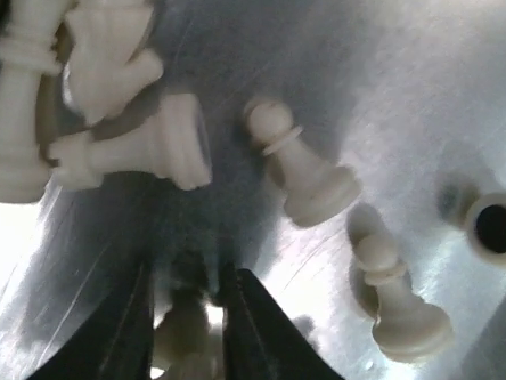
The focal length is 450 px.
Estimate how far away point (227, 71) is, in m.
0.092
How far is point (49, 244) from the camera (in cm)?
9.5
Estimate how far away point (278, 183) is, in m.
0.096
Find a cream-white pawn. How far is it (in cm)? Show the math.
Location: (320, 188)
Edge pixels: (246, 119), (339, 212)
Span in pixels = √((339 - 246)² + (212 - 119)²) = 132 px
Real span ≈ 2.6 cm
Depth = focal length · real span / span in pixels = 450 · 2.6 / 132 = 8.9 cm
